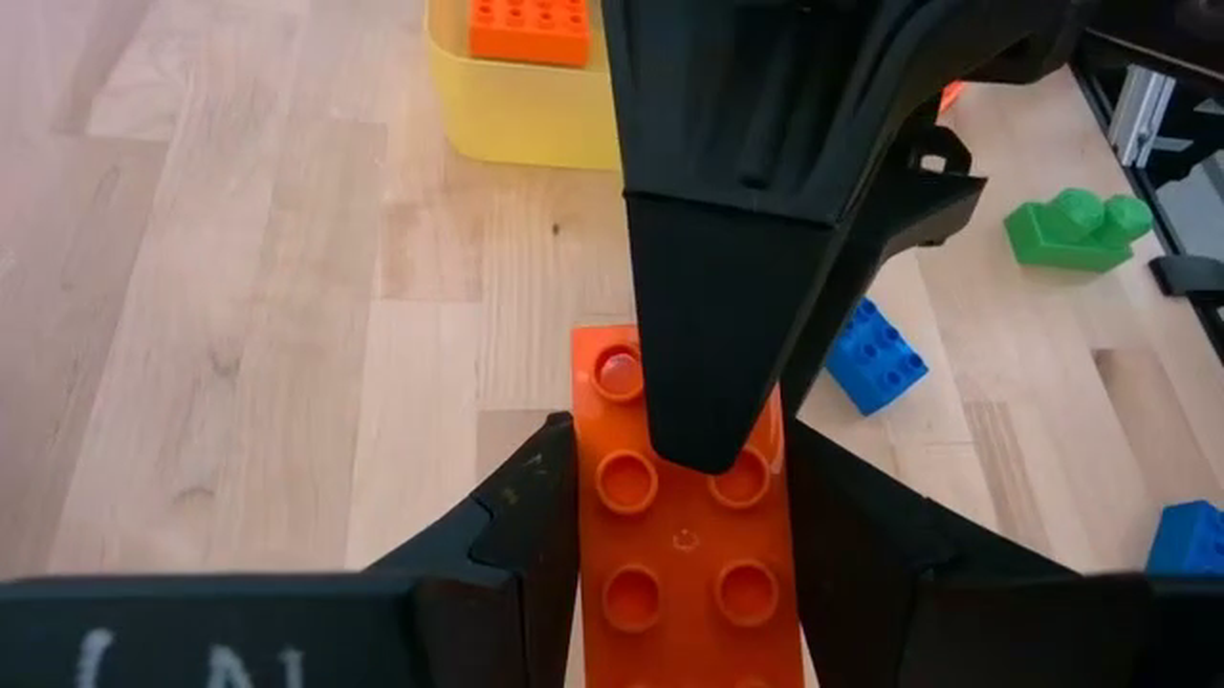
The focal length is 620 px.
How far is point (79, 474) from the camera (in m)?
0.215
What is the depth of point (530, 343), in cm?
27.1
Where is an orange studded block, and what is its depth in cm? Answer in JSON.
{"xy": [521, 39], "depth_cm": 32.1}
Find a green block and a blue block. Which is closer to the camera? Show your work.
Green block: at (1073, 232), depth ≈ 33.8 cm
Blue block: at (873, 364), depth ≈ 28.0 cm
Comparison: 28.0 < 33.8
Answer: blue block
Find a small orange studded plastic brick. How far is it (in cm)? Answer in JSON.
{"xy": [691, 620], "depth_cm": 8.9}
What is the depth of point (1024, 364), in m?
0.323
